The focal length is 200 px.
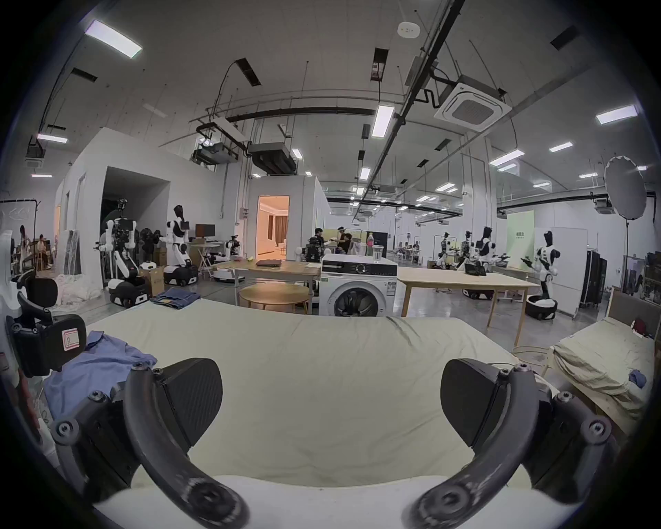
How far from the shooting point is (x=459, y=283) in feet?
4.50

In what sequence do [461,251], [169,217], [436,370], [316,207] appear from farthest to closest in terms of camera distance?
[316,207]
[461,251]
[169,217]
[436,370]

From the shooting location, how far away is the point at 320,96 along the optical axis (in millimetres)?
3180

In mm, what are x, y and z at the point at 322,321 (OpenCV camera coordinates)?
(-45, 301, 1004)

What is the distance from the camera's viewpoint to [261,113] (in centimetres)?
318.2

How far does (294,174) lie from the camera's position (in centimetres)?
616.5

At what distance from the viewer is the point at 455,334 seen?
835 millimetres

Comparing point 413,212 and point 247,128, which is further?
point 413,212

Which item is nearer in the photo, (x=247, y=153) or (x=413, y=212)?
(x=247, y=153)

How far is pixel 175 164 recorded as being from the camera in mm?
3502

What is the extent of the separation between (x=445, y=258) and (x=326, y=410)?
6568 mm

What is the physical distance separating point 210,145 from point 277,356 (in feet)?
19.57

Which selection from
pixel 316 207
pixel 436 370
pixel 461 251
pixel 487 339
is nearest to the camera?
pixel 436 370

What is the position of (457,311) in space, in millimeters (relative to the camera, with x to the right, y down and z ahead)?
(2155, 793, 2814)

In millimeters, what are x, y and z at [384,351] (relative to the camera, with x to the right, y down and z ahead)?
(212, 345, 710)

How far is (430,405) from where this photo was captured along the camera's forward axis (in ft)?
1.33

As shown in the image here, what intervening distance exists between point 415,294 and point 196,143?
736.5 centimetres

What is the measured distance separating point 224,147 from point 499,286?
6.55m

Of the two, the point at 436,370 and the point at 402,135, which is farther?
the point at 402,135

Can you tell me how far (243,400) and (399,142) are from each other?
8.44m

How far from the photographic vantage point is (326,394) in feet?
1.56

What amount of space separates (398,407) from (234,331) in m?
0.72

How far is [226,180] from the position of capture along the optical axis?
544.3 centimetres
